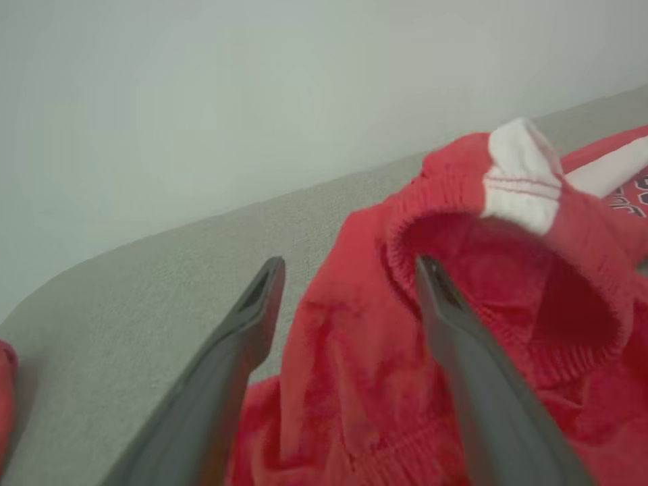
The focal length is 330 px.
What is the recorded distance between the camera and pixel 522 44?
426mm

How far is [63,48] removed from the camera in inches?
14.70

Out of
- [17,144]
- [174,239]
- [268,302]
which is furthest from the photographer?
[17,144]

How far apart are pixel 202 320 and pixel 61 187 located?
378 millimetres

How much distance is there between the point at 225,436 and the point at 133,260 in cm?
30.3

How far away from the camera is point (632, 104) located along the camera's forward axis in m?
0.292

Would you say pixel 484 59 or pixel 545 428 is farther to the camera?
pixel 484 59

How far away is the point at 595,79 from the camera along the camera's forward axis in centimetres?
46.1

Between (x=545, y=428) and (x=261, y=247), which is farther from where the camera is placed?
(x=261, y=247)

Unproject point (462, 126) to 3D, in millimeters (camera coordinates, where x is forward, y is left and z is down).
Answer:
(478, -205, -173)

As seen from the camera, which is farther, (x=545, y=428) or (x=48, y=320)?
(x=48, y=320)

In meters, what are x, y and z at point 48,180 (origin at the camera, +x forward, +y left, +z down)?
(0.445, 0.361, -0.082)

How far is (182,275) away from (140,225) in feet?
0.911

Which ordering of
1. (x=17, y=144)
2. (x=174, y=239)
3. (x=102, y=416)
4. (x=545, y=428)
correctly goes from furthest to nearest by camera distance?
(x=17, y=144) > (x=174, y=239) > (x=102, y=416) > (x=545, y=428)

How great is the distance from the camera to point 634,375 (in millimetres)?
112

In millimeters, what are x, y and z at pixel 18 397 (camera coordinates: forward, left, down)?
(217, 205, 104)

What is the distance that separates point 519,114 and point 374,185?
1.104 ft

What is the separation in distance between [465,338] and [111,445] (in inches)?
7.49

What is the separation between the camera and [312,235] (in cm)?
25.7

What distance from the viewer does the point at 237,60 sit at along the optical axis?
15.77 inches

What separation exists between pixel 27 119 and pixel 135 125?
122 mm

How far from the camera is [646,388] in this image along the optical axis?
10.8 centimetres

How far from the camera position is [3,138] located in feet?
1.349
